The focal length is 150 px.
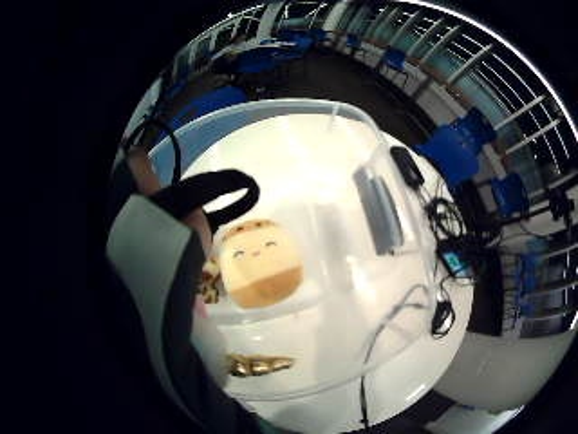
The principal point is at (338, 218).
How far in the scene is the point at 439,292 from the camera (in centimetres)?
33.2

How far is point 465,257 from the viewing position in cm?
29.0

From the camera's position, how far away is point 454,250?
0.31 metres

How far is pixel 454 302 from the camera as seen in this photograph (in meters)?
0.33

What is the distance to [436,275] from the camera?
346 millimetres

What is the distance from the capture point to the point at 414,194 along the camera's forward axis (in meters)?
0.40

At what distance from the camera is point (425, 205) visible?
39.7 cm

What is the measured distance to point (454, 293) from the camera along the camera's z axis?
0.34 metres
